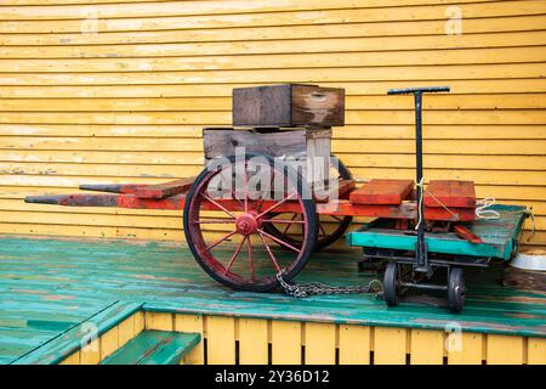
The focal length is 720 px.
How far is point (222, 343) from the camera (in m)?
4.625
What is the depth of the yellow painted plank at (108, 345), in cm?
421.5
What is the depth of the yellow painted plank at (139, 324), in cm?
464.8
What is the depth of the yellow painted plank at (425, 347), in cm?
427.7
